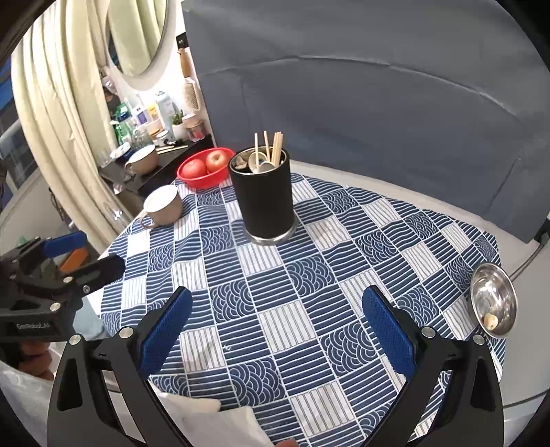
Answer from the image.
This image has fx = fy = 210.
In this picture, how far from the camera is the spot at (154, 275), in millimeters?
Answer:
397 mm.
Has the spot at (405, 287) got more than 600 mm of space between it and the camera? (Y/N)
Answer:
N.
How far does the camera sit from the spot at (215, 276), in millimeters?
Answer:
389 mm.
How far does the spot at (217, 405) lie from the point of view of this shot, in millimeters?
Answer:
212 mm.
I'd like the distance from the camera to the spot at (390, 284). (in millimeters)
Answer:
332 mm.
